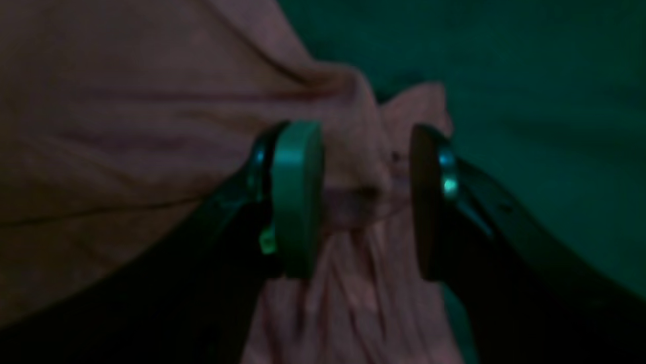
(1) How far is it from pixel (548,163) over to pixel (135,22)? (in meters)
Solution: Straight line: 0.199 meters.
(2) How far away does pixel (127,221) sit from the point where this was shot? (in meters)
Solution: Depth: 0.166 meters.
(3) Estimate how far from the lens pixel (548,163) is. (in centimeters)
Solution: Pixel (548,163) sits about 17.3 centimeters away.
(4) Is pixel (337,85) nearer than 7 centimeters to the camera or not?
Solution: no
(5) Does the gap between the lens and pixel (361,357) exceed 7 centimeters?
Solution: yes
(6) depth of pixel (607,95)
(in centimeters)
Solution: 17.0 centimeters.
